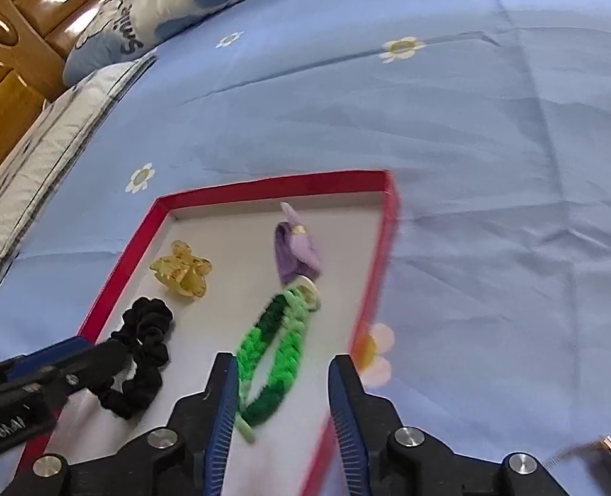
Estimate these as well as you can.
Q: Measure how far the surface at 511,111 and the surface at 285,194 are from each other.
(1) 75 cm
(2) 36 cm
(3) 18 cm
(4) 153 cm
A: 3
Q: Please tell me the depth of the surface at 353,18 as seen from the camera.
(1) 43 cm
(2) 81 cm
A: 1
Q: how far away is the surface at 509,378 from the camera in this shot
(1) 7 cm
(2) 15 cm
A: 2
